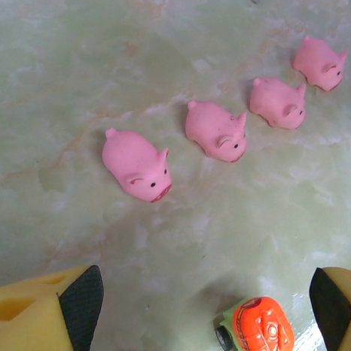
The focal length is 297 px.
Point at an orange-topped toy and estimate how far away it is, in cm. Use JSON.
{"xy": [257, 325], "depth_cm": 14.2}
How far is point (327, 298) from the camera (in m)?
0.083
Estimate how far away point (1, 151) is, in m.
0.179
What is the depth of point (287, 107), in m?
0.215
